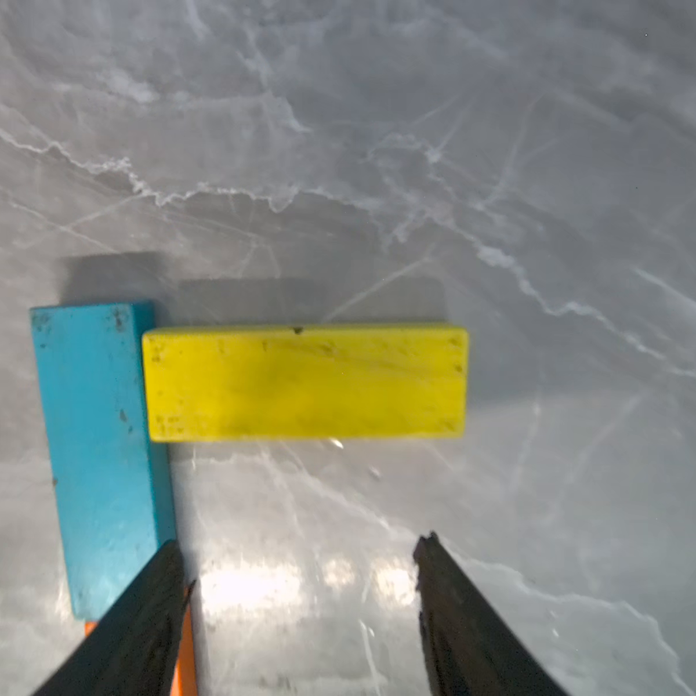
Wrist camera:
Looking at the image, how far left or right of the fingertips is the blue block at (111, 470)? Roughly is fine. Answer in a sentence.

With respect to the gripper tips, the lateral displacement of the blue block at (111, 470) is 6 cm to the left.

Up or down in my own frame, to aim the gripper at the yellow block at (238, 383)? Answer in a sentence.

In the gripper's frame, the vertical direction toward the yellow block at (238, 383) is up.

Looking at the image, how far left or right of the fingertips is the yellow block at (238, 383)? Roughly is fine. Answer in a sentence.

With respect to the gripper tips, the lateral displacement of the yellow block at (238, 383) is 2 cm to the left.

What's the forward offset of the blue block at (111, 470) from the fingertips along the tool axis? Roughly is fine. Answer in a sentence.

Moving straight along its axis, the tool tip reaches the level of the blue block at (111, 470) after 2 cm.

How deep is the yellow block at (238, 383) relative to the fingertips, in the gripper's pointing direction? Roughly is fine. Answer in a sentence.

To be level with the yellow block at (238, 383), the gripper must still advance 3 cm.

